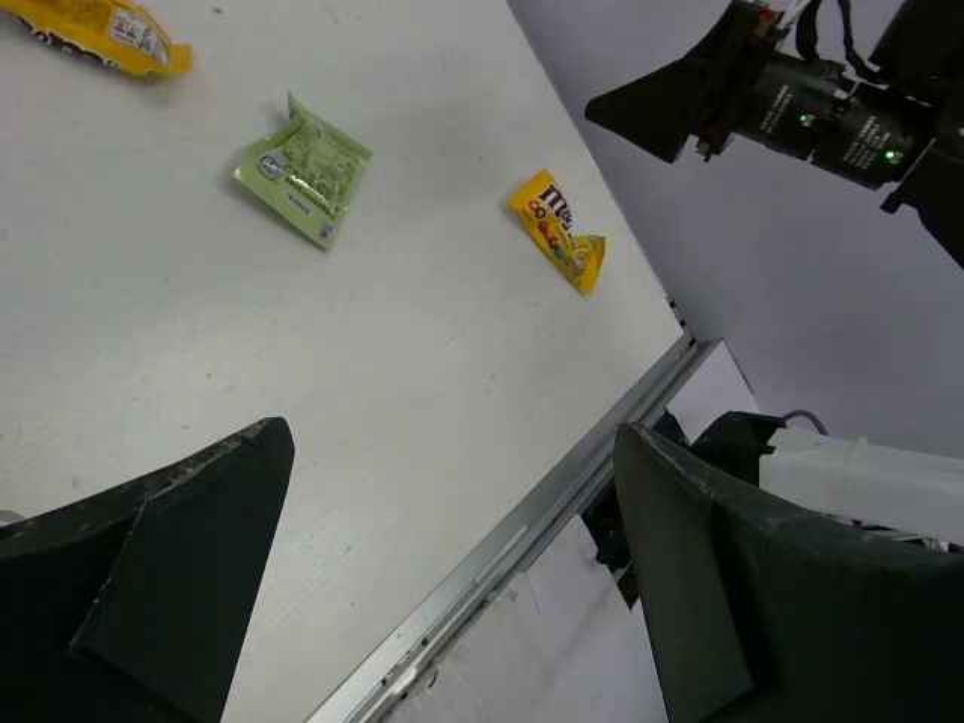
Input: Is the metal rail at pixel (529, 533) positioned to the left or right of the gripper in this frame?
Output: right
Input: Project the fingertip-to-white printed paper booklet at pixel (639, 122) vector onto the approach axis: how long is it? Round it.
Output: I don't see a white printed paper booklet.
